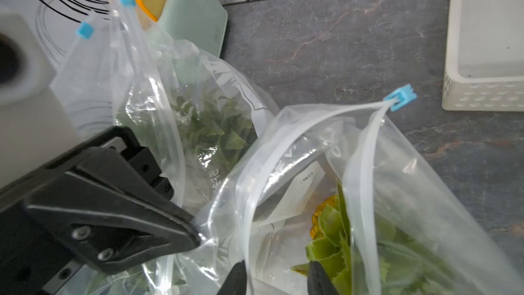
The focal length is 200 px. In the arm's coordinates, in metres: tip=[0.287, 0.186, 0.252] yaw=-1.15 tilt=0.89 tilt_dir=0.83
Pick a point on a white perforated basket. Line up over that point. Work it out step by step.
White perforated basket: pixel (505, 53)
Going straight down, the gripper lands at: (347, 245)
Offset right in the picture: about 0.236 m
Offset up in the picture: about 0.237 m
Picture right, in the arm's axes = (cos(yaw), sin(yaw)) = (cos(-1.15), sin(-1.15)) = (0.408, -0.913)
Picture up, in the arm's axes = (-sin(yaw), cos(yaw)) = (0.913, 0.408)
Move = offset right * picture right + offset up * picture up = 0.236 * (0.408, -0.913) + 0.237 * (0.913, 0.408) = (0.313, -0.119) m
New position = tip + move = (0.287, 0.186) + (0.313, -0.119) = (0.600, 0.067) m
Length of the move = sqrt(0.313^2 + (-0.119)^2) = 0.335 m
Lined up before the move (within 0.02 m)? 0.335 >= 0.02, so no
